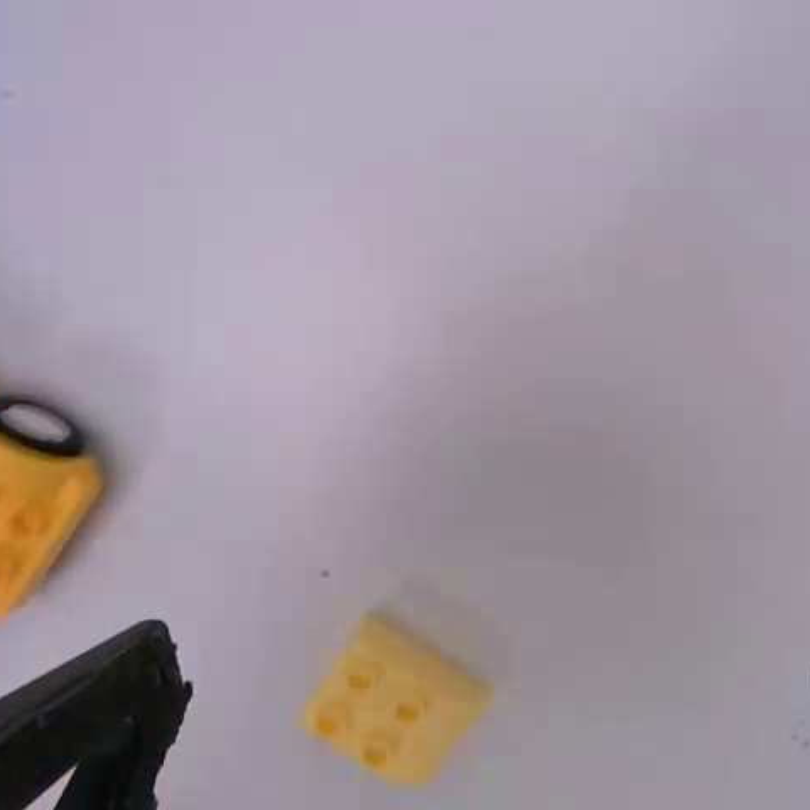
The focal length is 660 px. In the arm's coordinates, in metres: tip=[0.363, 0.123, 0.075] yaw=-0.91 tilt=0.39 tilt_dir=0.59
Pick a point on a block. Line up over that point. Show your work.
Block: at (395, 704)
Going straight down, the gripper lands at: (491, 504)
Offset right in the image ≈ -0.028 m
Offset up in the image ≈ -0.053 m
Image right, in the arm's axes = (cos(yaw), sin(yaw)) = (cos(-0.91), sin(-0.91)) = (0.614, -0.790)
Image up, in the arm's axes = (-sin(yaw), cos(yaw)) = (0.790, 0.614)
Move = offset right * image right + offset up * image up = -0.028 * (0.614, -0.790) + (-0.053) * (0.790, 0.614) = (-0.059, -0.010) m
Goal = tip + move = (0.363, 0.123) + (-0.059, -0.010) = (0.304, 0.113) m
Length of the move = sqrt((-0.059)^2 + (-0.010)^2) = 0.060 m
Lined up already (within 0.02 m)? 0.060 >= 0.02, so no
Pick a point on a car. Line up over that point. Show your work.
Car: at (27, 471)
Going straight down, the gripper lands at: (491, 504)
Offset right in the image ≈ -0.124 m
Offset up in the image ≈ 0.014 m
Image right, in the arm's axes = (cos(yaw), sin(yaw)) = (cos(-0.91), sin(-0.91)) = (0.614, -0.790)
Image up, in the arm's axes = (-sin(yaw), cos(yaw)) = (0.790, 0.614)
Move = offset right * image right + offset up * image up = -0.124 * (0.614, -0.790) + 0.014 * (0.790, 0.614) = (-0.065, 0.107) m
Goal = tip + move = (0.363, 0.123) + (-0.065, 0.107) = (0.298, 0.230) m
Length of the move = sqrt((-0.065)^2 + 0.107^2) = 0.125 m
Lined up already (within 0.02 m)? 0.125 >= 0.02, so no
